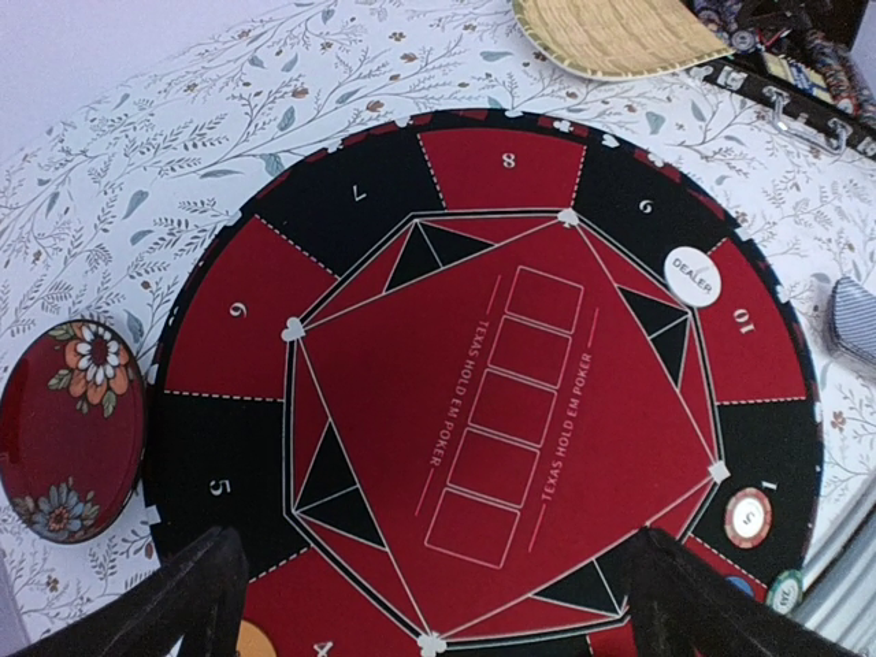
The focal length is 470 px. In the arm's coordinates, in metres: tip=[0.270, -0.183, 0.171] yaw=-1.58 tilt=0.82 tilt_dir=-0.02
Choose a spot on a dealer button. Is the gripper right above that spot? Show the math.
Dealer button: pixel (691, 271)
Going straight down, the gripper lands at: (432, 523)
Error right in the image ≈ 0.187 m
Error up in the image ≈ 0.159 m
Image right, in the arm's axes = (cos(yaw), sin(yaw)) = (cos(-1.58), sin(-1.58)) = (-0.009, -1.000)
Image up, in the arm's axes = (-sin(yaw), cos(yaw)) = (1.000, -0.009)
Move = error right * image right + error up * image up = 0.187 * (-0.009, -1.000) + 0.159 * (1.000, -0.009) = (0.157, -0.188) m
New position = tip + move = (0.270, -0.183) + (0.157, -0.188) = (0.427, -0.371) m
Length of the move = sqrt(0.157^2 + (-0.188)^2) = 0.245 m
Lined up (within 0.02 m)? 0.245 >= 0.02, so no
